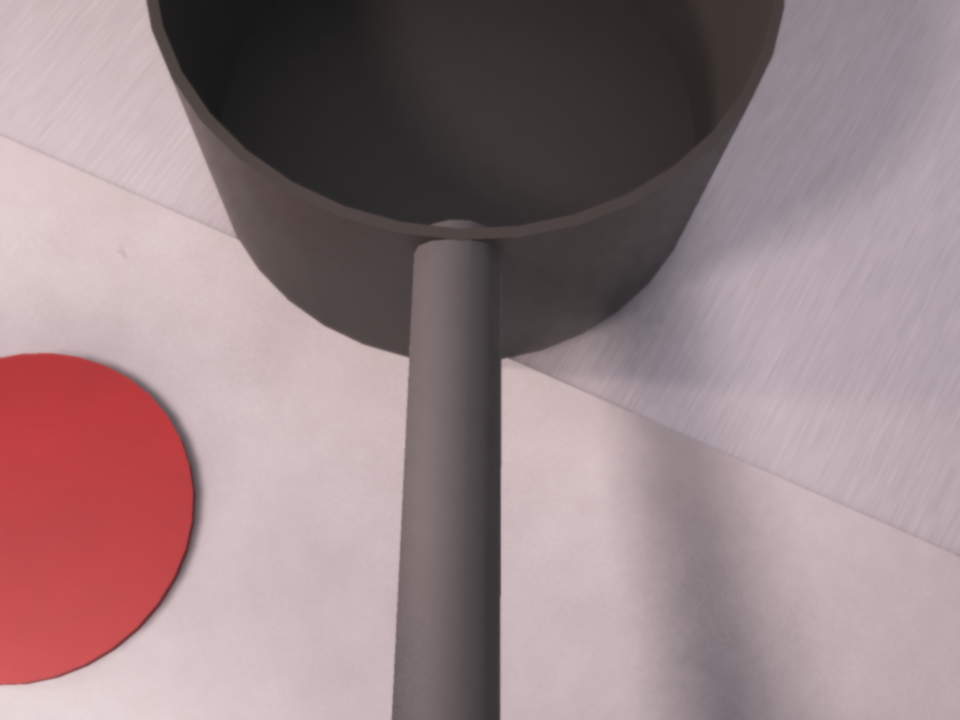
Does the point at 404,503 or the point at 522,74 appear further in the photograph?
the point at 522,74

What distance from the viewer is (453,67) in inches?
16.37

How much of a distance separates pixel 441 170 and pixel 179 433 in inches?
4.73

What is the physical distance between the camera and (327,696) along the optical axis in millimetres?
348

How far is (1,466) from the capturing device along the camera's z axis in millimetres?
363

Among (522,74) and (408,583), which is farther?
(522,74)

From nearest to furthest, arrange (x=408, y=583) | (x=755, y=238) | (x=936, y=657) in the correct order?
(x=408, y=583) → (x=936, y=657) → (x=755, y=238)

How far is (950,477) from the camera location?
1.243ft

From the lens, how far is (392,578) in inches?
14.18

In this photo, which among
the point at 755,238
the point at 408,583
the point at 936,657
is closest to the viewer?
the point at 408,583

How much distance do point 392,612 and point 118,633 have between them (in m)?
0.078

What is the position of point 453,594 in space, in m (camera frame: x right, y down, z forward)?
(-0.005, 0.048, 0.249)

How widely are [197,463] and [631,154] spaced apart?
173mm

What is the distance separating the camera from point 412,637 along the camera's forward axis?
9.70 inches

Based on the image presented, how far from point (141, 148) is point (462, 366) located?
185mm

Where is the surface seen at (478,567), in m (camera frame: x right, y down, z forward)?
(0.000, 0.043, 0.253)

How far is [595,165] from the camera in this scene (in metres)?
0.405

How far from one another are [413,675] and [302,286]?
0.153 m

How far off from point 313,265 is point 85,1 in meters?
0.161

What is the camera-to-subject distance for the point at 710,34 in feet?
1.264

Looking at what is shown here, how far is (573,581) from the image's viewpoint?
36.2 centimetres

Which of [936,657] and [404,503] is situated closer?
[404,503]

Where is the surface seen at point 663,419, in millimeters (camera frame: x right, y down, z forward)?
(58, 19, 382)
